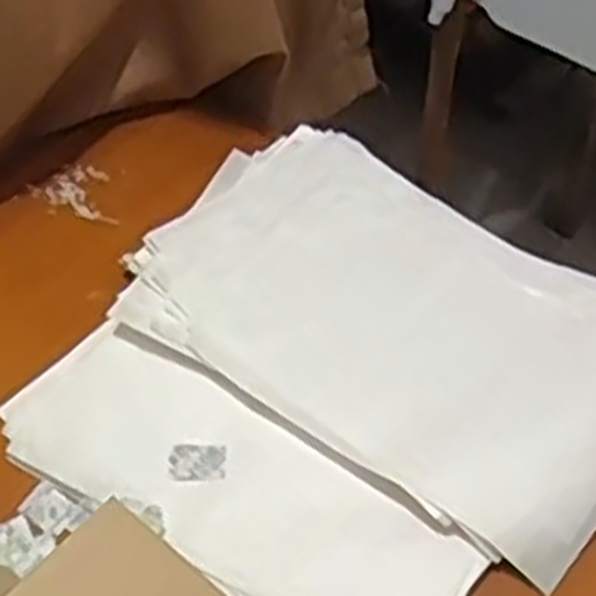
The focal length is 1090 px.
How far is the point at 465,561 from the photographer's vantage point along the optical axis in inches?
29.81

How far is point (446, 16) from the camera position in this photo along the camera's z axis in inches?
48.25

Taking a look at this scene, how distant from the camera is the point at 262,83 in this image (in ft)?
3.39

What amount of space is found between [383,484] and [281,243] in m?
0.23

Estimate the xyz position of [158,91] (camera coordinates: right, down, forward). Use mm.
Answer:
(-130, -193, 1051)

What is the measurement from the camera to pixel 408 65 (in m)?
1.82

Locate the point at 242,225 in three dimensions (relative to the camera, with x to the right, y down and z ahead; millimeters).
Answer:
(-47, -61, 945)

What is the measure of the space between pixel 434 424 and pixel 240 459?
150 millimetres

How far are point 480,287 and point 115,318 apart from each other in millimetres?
299

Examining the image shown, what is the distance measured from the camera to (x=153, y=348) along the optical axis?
866 millimetres

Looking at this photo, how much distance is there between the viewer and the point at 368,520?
0.79 meters

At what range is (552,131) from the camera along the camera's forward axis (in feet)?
6.16

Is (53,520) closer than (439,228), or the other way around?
(53,520)

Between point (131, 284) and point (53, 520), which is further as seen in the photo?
point (131, 284)

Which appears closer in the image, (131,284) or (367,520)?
(367,520)

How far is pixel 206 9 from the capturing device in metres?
0.95

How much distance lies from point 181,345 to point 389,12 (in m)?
1.10

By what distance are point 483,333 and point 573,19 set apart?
1.465 ft

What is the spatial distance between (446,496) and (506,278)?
21.9cm

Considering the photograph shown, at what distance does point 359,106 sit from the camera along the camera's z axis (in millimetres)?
1258

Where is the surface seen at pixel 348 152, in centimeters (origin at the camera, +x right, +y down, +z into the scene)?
(4.7, -13.4, 101.1)
